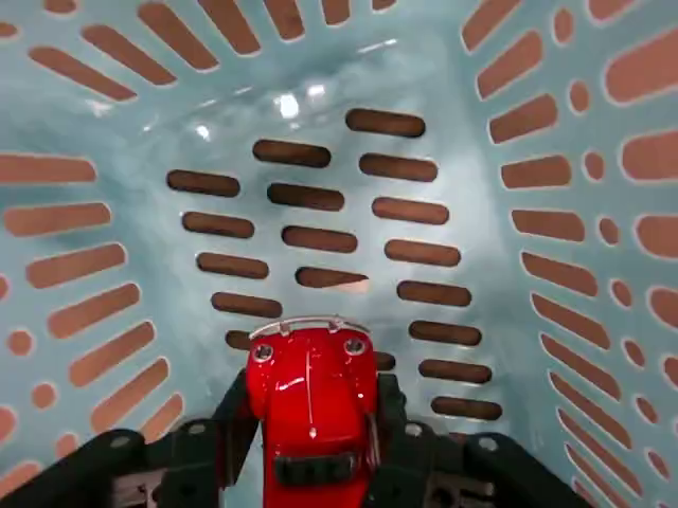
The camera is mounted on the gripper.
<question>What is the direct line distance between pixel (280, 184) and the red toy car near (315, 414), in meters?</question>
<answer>0.114</answer>
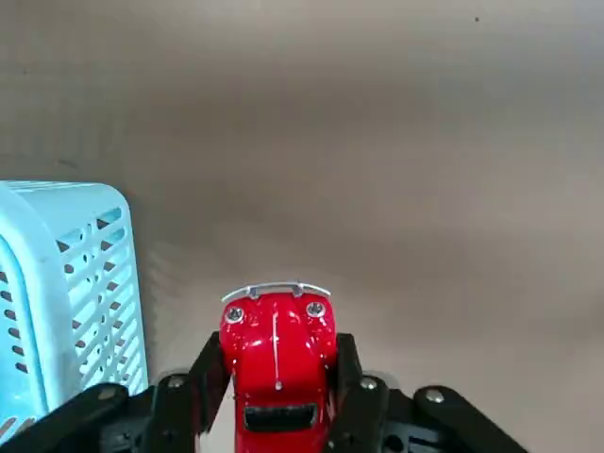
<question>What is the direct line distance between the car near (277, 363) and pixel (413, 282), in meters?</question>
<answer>0.278</answer>
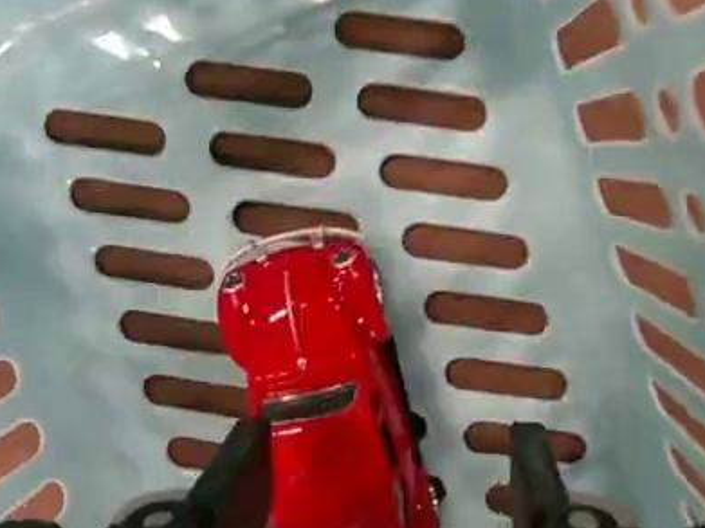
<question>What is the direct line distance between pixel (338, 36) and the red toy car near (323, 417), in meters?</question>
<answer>0.107</answer>
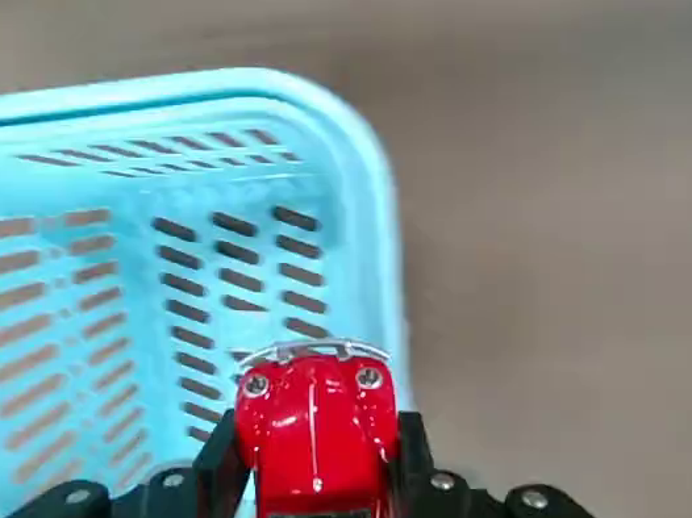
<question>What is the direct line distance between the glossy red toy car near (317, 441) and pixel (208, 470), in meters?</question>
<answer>0.028</answer>
